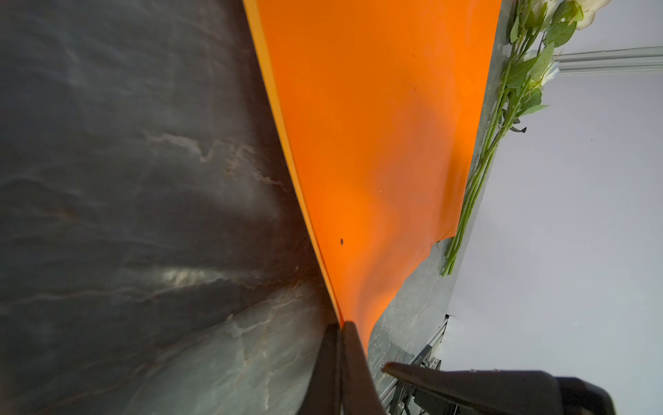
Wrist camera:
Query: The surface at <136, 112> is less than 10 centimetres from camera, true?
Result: Yes
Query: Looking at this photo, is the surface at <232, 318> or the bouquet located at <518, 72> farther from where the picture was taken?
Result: The bouquet located at <518, 72>
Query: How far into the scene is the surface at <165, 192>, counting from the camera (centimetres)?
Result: 6.4 centimetres
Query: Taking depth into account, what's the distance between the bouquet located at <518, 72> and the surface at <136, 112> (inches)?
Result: 20.7 inches
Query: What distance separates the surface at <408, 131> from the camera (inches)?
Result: 5.5 inches
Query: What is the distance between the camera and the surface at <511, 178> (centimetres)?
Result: 64.6 centimetres
